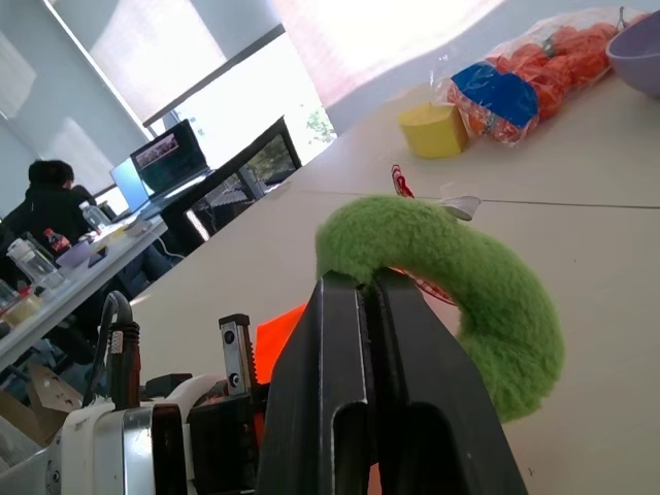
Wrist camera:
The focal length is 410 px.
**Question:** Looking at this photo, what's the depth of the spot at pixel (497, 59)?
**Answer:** 0.48 m.

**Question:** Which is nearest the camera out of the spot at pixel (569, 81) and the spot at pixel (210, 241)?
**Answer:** The spot at pixel (569, 81).

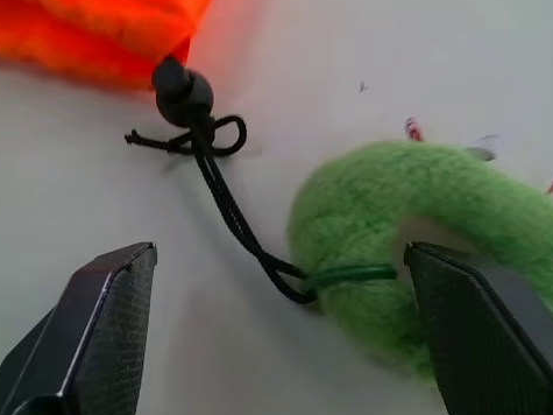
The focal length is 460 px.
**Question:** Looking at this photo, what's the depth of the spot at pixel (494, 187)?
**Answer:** 0.11 m.

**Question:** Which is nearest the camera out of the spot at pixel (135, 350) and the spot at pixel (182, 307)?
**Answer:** The spot at pixel (135, 350).

